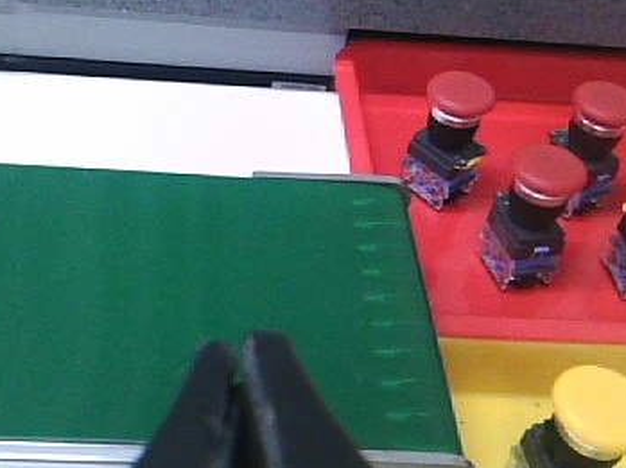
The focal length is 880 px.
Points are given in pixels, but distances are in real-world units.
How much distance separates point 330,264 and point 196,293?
6.3 cm

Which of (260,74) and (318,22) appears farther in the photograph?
(260,74)

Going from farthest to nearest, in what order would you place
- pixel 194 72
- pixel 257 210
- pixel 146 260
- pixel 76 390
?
pixel 194 72 > pixel 257 210 > pixel 146 260 > pixel 76 390

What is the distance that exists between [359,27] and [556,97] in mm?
153

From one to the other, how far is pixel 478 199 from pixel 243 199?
0.184 m

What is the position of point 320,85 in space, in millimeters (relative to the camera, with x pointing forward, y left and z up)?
(617, -5, 105)

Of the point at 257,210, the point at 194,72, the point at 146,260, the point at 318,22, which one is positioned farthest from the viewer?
the point at 194,72

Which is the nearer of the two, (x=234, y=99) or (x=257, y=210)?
(x=257, y=210)

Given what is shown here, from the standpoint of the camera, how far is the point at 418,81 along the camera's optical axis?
607mm

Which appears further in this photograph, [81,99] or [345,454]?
[81,99]

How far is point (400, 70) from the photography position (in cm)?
60.0

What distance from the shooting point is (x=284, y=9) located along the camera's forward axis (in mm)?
554

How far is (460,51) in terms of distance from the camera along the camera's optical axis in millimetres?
593

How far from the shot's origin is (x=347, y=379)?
35.7 centimetres

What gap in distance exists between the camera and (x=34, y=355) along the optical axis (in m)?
0.341

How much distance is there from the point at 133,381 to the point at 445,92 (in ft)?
0.814

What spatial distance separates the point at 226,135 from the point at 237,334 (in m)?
0.228

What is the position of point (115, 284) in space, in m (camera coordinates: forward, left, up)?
(0.373, 0.084, -0.022)

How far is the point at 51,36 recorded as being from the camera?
574 mm

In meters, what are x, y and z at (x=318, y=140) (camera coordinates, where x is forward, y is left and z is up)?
(0.571, -0.004, 0.060)

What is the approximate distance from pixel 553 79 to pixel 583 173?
0.175 metres

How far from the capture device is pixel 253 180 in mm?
430

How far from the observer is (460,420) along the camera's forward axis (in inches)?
17.05
